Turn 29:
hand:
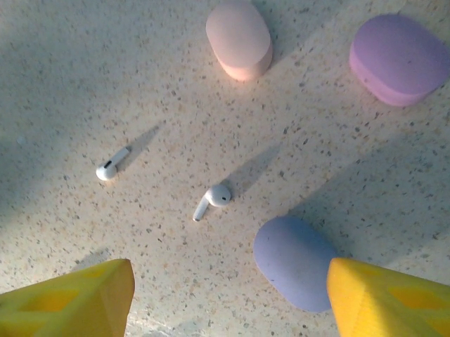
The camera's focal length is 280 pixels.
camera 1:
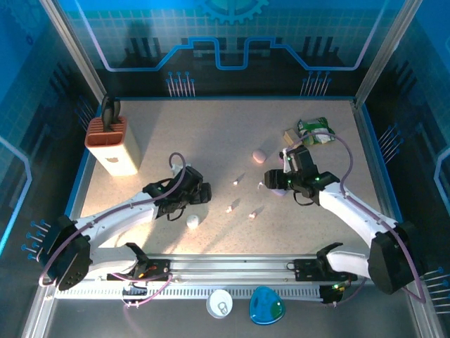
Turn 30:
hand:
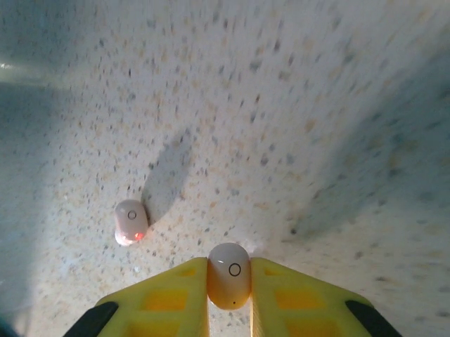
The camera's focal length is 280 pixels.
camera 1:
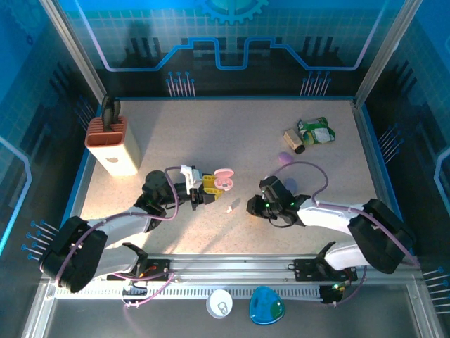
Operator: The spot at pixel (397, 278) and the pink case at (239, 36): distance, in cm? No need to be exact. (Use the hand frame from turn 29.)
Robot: 18 centimeters
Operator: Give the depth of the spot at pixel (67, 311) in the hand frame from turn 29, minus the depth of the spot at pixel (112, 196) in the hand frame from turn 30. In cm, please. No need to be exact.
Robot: -10 centimeters
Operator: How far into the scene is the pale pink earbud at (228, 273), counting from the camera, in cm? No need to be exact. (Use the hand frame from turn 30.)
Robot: 9 centimeters
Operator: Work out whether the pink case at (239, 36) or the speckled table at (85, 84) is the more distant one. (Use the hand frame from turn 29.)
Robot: the speckled table
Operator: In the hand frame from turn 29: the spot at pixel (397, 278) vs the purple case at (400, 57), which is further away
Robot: the purple case at (400, 57)
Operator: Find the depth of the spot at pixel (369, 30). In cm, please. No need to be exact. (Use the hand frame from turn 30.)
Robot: 8 centimeters
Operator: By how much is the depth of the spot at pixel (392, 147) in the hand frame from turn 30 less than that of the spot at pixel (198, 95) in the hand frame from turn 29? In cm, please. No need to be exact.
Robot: 14 centimeters
